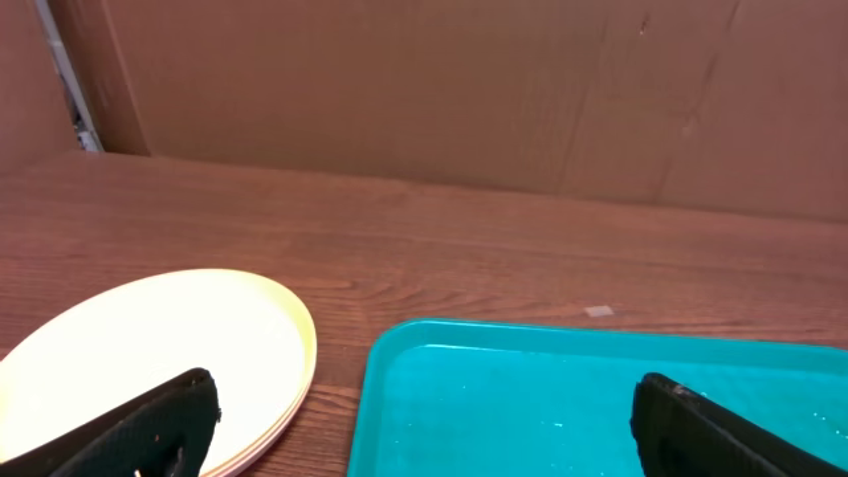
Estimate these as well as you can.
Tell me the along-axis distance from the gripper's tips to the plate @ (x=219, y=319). Around 200 millimeters to go.
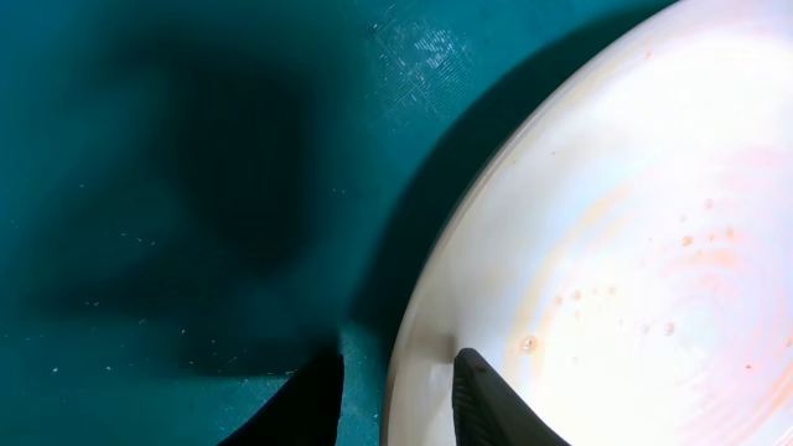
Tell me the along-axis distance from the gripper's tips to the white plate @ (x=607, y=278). Around 19 millimeters to go.
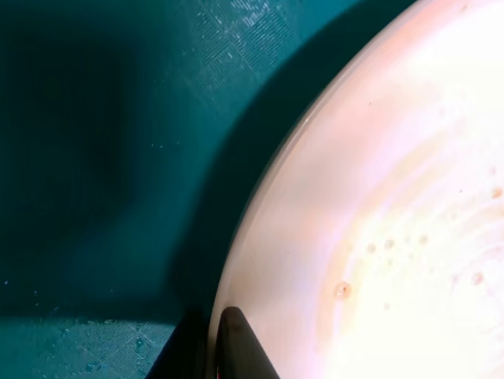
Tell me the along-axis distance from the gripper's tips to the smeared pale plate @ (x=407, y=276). Around 13 millimeters to go.
